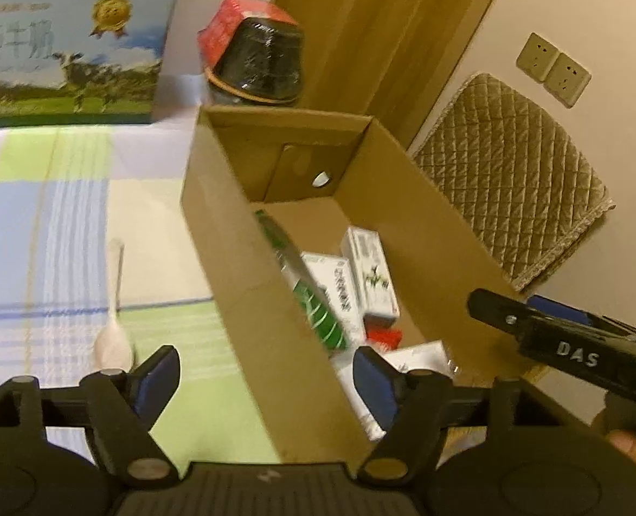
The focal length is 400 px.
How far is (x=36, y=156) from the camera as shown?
1.257ft

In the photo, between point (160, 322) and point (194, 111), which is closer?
point (160, 322)

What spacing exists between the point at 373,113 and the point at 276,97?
47.3 centimetres

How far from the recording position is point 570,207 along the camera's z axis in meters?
0.636

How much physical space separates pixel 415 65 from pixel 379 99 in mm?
120

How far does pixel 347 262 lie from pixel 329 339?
0.394 feet

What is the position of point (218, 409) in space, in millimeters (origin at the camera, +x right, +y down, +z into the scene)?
(-78, 122, 303)

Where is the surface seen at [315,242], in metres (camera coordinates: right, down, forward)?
(-0.002, -0.018, 0.473)

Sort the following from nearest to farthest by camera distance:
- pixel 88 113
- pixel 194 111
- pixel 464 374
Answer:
pixel 464 374
pixel 88 113
pixel 194 111

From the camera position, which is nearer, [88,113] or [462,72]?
[88,113]

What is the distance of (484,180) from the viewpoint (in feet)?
2.595

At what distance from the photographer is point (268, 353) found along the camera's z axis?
28.1 centimetres

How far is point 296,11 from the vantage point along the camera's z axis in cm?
61.5

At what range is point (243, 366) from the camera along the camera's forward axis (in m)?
0.329

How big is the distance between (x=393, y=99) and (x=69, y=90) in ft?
2.323

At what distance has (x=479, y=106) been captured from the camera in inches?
30.84

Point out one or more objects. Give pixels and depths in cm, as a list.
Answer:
- white spoon (113, 346): 29.4 cm
- checked tablecloth (5, 236): 30.8 cm

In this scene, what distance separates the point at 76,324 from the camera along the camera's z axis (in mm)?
295
